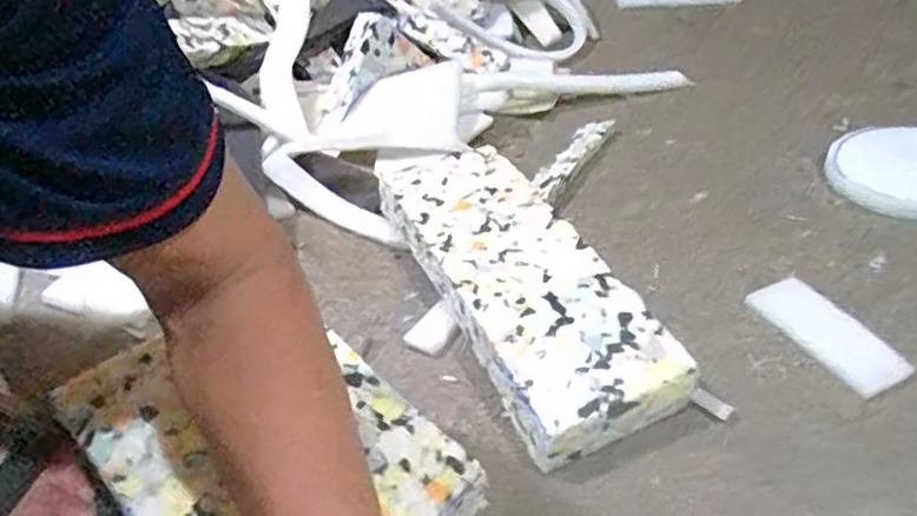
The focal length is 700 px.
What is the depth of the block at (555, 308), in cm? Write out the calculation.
Endpoints: (456, 153), (627, 436)
Real size ≈ 26.3 cm
Apparent size = √((627 − 456)² + (436 − 153)²) = 331 px
Distance from the camera = focal length × real size ÷ apparent size = 700 × 26.3 ÷ 331 = 55.6 cm
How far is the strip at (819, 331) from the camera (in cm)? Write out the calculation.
Endpoints: (767, 285), (894, 386)
Real size ≈ 12.1 cm
Apparent size = √((894 − 767)² + (386 − 285)²) = 162 px
Distance from the camera = focal length × real size ÷ apparent size = 700 × 12.1 ÷ 162 = 52.3 cm
